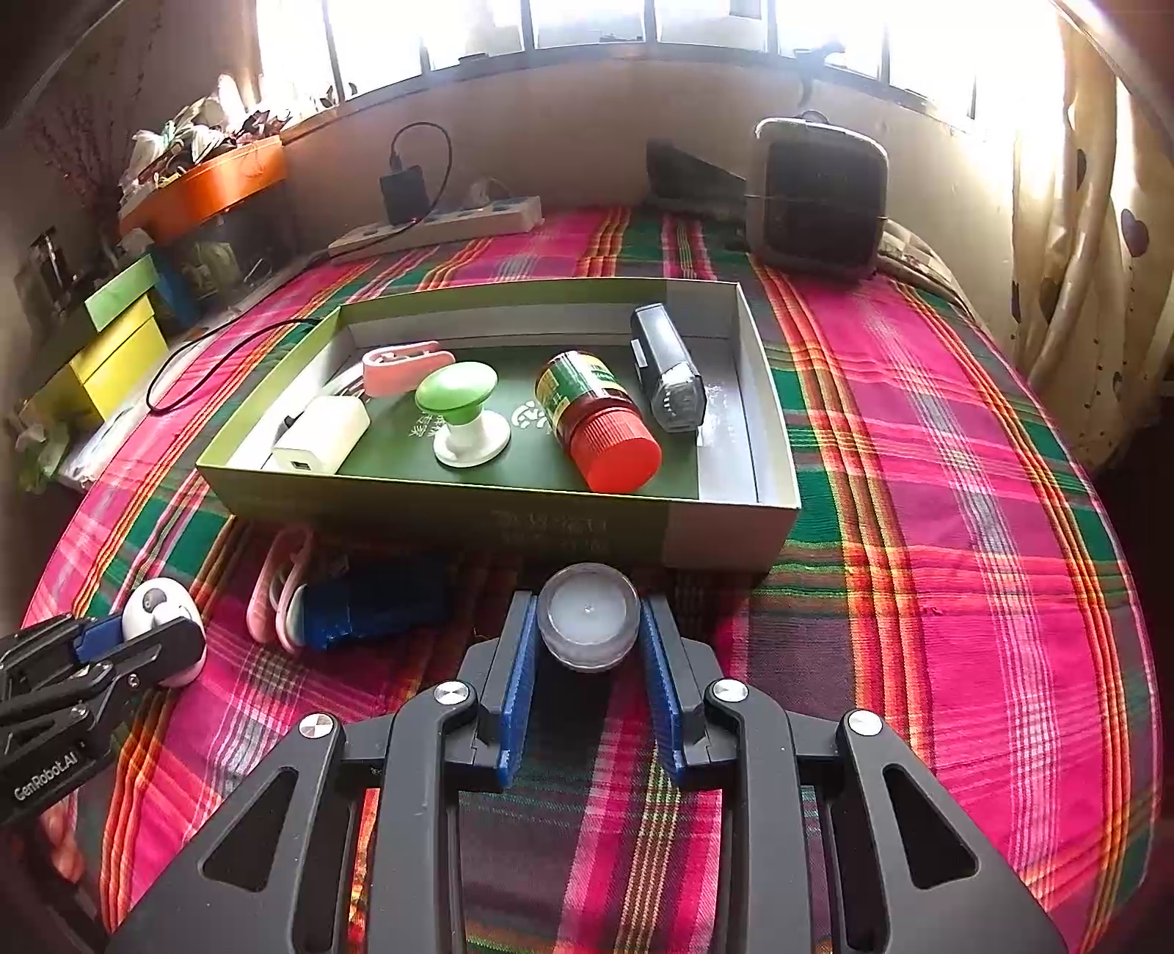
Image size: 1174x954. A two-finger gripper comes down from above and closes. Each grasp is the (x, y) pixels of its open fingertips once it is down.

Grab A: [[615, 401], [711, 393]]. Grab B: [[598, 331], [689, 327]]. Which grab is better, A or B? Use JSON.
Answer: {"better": "A", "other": "misses"}

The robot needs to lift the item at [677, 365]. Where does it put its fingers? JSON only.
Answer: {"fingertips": [[602, 382], [710, 377]]}

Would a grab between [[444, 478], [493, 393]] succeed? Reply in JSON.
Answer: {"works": true}

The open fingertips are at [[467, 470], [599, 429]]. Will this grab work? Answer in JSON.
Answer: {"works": false, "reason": "finger_hits_object"}

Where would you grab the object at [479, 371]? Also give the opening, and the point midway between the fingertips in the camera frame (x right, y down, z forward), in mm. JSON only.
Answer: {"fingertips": [[409, 452], [530, 412]], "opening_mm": 54, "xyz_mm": [-48, -26, 186]}

